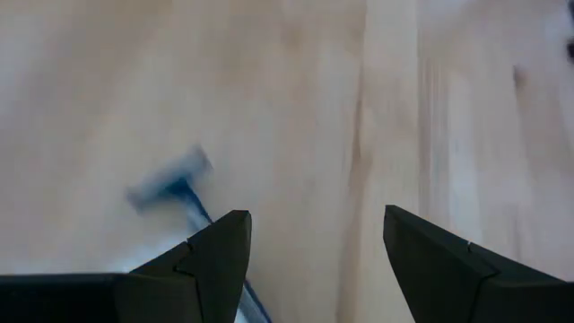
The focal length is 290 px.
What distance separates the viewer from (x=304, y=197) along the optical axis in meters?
0.16

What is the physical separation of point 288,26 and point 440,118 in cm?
12.9

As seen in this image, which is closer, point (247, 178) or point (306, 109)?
point (247, 178)

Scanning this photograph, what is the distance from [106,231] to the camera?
0.434ft

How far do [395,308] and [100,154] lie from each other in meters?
0.17

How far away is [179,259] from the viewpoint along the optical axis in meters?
0.06

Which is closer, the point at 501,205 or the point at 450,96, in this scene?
the point at 501,205

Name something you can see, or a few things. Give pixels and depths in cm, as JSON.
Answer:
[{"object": "blue stick", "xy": [170, 183], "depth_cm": 14.7}]

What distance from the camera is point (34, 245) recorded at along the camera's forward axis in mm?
124

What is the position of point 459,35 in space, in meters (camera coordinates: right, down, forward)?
(0.151, -0.114, 0.254)

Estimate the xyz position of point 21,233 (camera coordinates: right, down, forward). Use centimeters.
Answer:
(-11.6, 3.0, 12.4)

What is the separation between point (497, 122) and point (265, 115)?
0.18 metres

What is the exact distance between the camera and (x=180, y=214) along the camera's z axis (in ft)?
0.47

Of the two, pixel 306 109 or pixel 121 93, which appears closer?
pixel 121 93

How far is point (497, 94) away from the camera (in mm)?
236

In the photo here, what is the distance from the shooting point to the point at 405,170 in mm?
186

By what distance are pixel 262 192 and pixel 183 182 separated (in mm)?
41

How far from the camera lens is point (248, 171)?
0.16 metres
